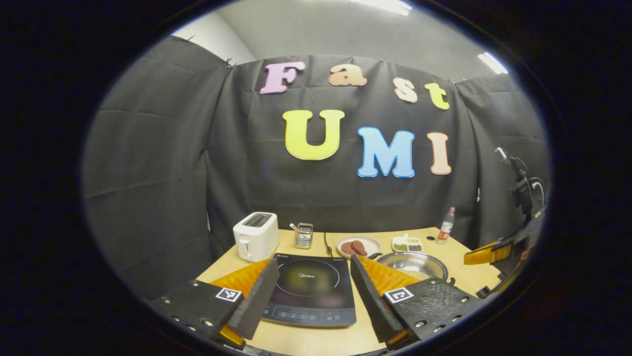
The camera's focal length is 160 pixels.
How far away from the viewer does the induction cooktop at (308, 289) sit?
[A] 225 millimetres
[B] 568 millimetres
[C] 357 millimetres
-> C
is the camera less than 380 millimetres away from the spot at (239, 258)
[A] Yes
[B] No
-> B
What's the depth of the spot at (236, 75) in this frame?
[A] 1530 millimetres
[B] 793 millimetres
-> B
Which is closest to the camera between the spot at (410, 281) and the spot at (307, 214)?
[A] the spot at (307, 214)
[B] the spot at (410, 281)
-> B
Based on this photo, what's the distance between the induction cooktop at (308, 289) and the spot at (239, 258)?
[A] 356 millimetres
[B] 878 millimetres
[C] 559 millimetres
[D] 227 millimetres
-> A
